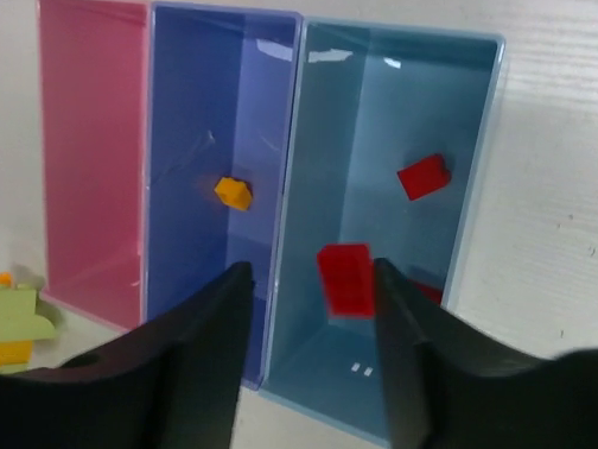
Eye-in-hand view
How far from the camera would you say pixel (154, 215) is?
Roughly 237 mm
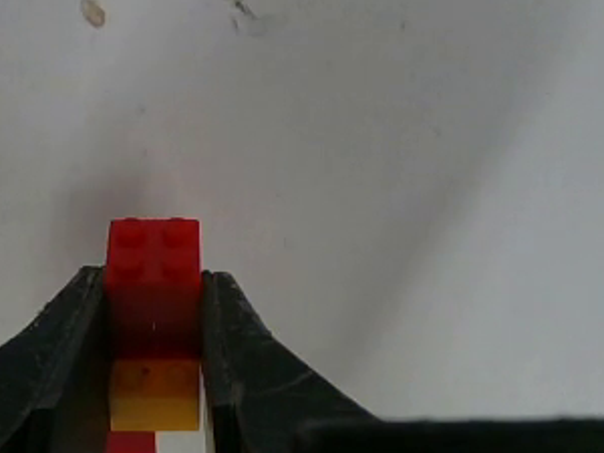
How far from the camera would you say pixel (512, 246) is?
Roughly 172 mm
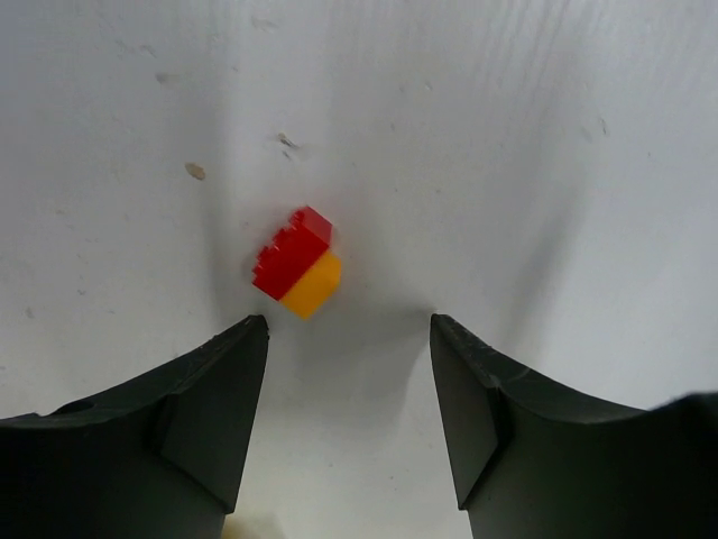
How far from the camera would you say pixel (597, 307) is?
Roughly 153 mm
